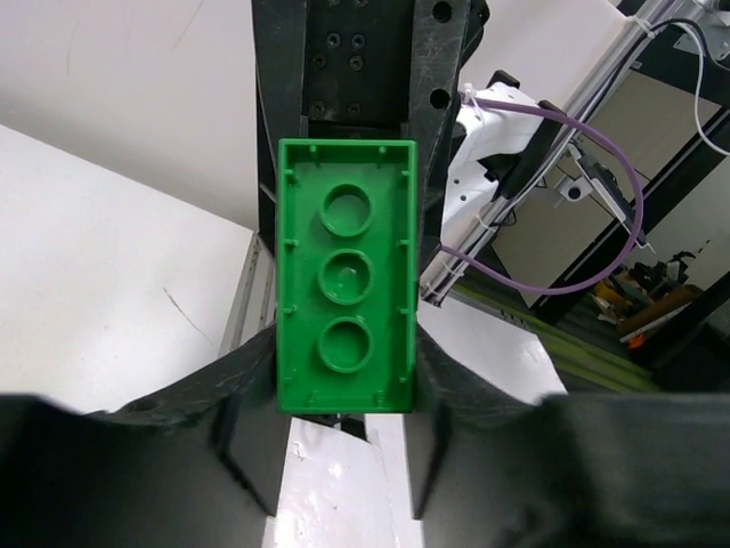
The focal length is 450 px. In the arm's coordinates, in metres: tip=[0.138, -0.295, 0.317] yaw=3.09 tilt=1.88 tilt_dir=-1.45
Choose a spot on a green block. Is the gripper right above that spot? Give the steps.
Green block: pixel (346, 254)
Going straight down, the gripper lands: below the image
Offset right in the image ≈ -0.018 m
Offset up in the image ≈ -0.025 m, after correcting for the viewing angle (in raw pixels, the point is above the landing spot)
Image right, in the arm's axes = (cos(yaw), sin(yaw)) = (cos(3.09), sin(3.09)) = (-0.999, 0.052)
Image up, in the arm's axes = (-sin(yaw), cos(yaw)) = (-0.052, -0.999)
Move = offset right × image right + offset up × image up = -0.018 × (-0.999, 0.052) + (-0.025) × (-0.052, -0.999) = (0.019, 0.024) m
Goal = tip + move = (0.138, -0.295) + (0.019, 0.024) = (0.157, -0.271) m
Length of the move = √(0.019² + 0.024²) = 0.031 m
Lined up (within 0.02 m)? 0.031 ≥ 0.02, so no
